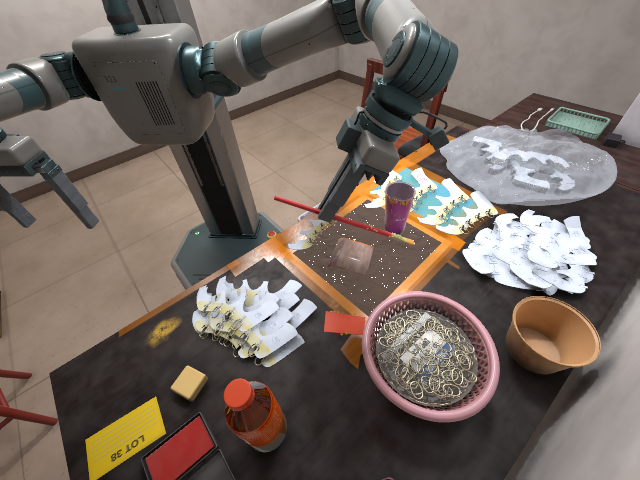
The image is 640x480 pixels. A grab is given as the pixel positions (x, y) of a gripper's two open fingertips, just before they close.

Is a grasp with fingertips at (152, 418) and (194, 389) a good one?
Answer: No

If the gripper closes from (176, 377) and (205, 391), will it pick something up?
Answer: Yes

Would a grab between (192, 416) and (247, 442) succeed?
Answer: No

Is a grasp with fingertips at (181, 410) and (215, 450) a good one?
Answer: No

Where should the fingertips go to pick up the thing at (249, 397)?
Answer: [[220, 425], [269, 385]]

